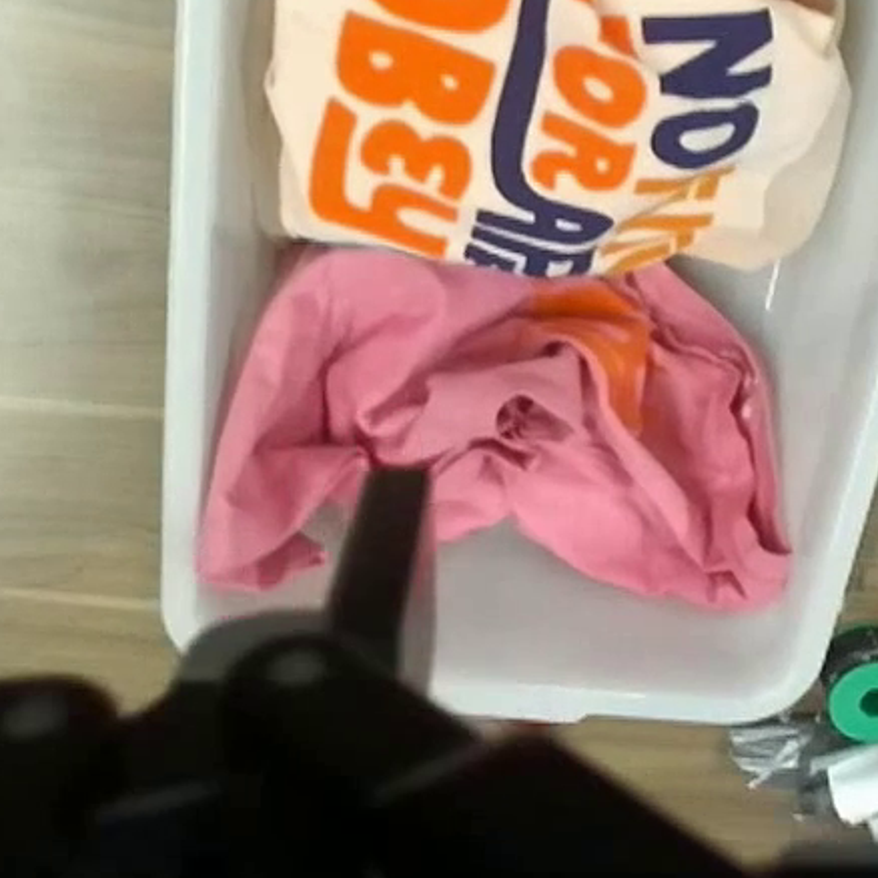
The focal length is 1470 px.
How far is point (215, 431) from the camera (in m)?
0.572
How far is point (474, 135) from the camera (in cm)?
52.0
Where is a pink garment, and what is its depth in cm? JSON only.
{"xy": [572, 393], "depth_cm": 59.4}
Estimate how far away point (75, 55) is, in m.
0.581
